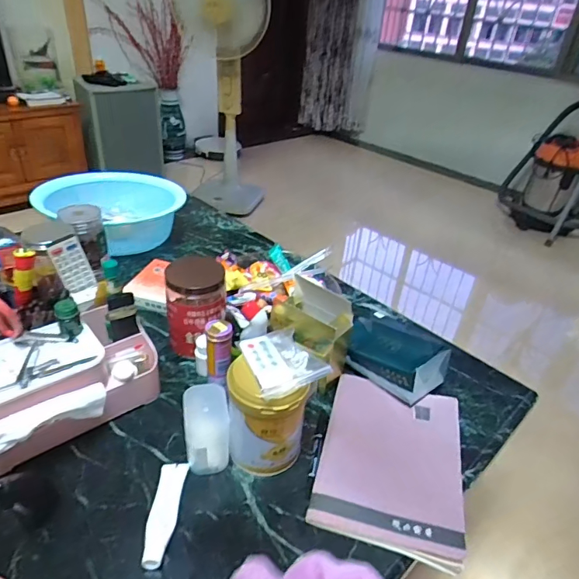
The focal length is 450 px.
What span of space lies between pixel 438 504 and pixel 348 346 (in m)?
0.25

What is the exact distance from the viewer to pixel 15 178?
6.735 ft

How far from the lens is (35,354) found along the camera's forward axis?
57.5 centimetres

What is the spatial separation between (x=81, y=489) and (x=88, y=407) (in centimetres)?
9.8

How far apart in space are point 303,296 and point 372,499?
0.31 m

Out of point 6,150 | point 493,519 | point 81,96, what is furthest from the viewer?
point 81,96

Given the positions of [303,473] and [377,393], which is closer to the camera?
[303,473]

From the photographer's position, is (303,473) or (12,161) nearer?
(303,473)

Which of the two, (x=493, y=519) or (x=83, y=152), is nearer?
(x=493, y=519)

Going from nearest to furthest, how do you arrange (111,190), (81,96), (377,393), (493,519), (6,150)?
(377,393) → (111,190) → (493,519) → (6,150) → (81,96)

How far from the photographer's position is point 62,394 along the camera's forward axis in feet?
1.85

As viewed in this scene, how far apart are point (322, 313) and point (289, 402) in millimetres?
209

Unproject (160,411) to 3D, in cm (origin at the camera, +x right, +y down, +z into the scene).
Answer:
(-19.0, 18.0, 66.1)

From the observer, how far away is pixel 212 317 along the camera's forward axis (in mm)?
725

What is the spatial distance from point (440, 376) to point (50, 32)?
260.1cm

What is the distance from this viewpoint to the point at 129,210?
1077 millimetres

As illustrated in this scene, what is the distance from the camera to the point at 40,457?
58.2 centimetres

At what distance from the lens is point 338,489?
56.4 cm

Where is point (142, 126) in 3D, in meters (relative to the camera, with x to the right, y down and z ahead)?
(-0.788, -0.876, 2.407)

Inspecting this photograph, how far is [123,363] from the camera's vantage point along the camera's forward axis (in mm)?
636

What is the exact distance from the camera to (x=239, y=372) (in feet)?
1.78

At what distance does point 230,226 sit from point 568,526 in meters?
1.16

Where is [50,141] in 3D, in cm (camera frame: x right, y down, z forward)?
(-113.0, -70.0, 212.6)
